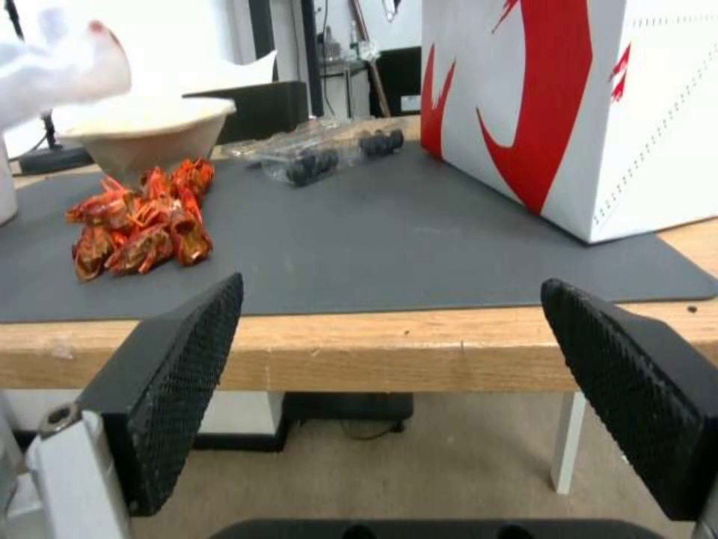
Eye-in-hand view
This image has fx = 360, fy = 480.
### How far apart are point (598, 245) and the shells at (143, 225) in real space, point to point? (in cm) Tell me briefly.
Somewhere around 34.2 centimetres.

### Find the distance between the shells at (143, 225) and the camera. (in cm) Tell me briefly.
Roughly 30.1 centimetres from the viewpoint.

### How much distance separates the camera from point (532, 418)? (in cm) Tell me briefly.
113.8 centimetres, roughly.

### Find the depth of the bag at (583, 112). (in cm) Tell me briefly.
21.9 centimetres or so.

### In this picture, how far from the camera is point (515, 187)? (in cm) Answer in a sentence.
It's 29.3 centimetres away.

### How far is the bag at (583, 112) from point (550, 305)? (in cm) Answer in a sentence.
That's roughly 15.0 centimetres.

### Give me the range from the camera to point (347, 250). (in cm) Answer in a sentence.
The camera is 27.0 centimetres from point (347, 250).

